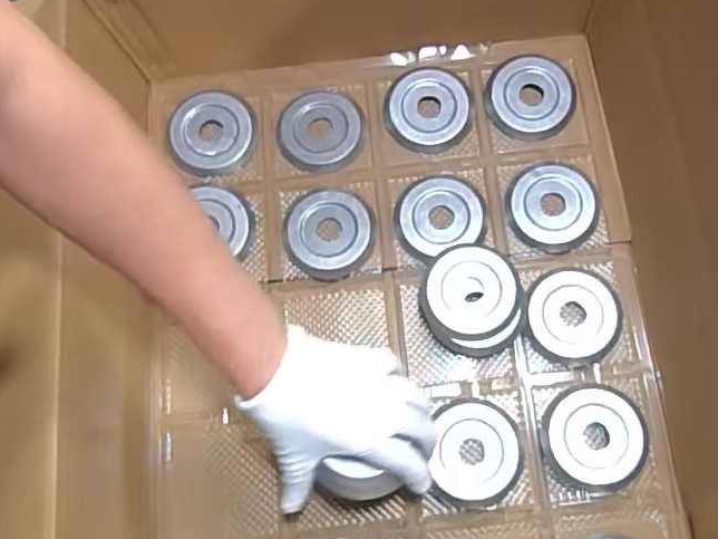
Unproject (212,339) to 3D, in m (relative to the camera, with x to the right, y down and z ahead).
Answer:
(-0.089, 0.043, 0.415)

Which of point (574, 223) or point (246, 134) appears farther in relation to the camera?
point (246, 134)

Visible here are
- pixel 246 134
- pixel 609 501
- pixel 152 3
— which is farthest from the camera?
pixel 246 134

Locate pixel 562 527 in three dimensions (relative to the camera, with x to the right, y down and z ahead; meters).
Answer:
(0.165, 0.208, 0.516)

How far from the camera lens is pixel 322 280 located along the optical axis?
60.1 cm

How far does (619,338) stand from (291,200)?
32.3 cm

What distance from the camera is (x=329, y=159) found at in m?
0.62

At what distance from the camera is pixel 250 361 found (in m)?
0.42

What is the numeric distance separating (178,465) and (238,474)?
0.05 m

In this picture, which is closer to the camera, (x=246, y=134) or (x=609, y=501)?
(x=609, y=501)

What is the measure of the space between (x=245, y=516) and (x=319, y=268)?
0.22 meters

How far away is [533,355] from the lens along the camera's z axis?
555 millimetres

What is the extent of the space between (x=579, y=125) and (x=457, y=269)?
0.624ft

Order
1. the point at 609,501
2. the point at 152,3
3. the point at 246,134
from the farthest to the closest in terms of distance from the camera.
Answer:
1. the point at 246,134
2. the point at 152,3
3. the point at 609,501

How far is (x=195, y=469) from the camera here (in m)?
0.57

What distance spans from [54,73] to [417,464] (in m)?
0.33

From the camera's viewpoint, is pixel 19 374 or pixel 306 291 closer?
pixel 19 374

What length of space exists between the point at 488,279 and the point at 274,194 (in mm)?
215

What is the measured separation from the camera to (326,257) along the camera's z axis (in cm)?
59.3

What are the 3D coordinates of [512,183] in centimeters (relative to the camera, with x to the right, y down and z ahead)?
(14.5, -8.1, 60.4)

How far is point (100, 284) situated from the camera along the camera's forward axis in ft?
1.68

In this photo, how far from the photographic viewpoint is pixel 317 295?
596 mm

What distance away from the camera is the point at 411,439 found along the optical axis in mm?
469
